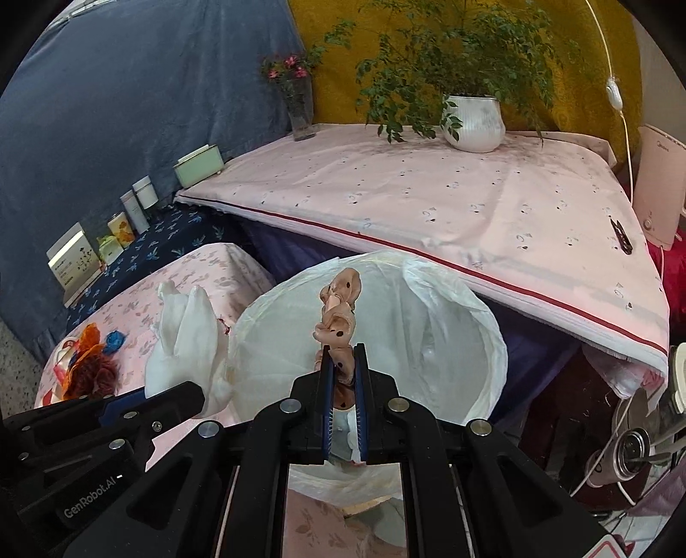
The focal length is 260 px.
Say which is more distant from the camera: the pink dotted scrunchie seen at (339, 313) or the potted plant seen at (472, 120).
potted plant
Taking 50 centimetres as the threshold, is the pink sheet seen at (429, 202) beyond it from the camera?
No.
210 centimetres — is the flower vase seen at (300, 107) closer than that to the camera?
Yes.
